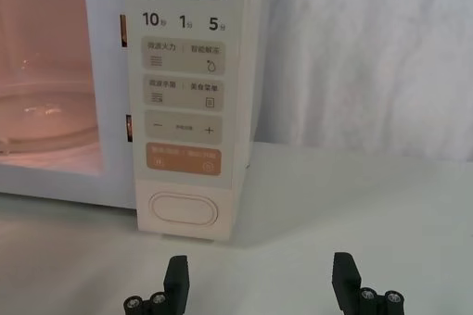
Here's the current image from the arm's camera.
I'd like the real length of the oval door button at x=185, y=207, please.

Estimated 2.3 inches.

Say the depth of the oval door button at x=185, y=207.

Looks like 11.8 inches.

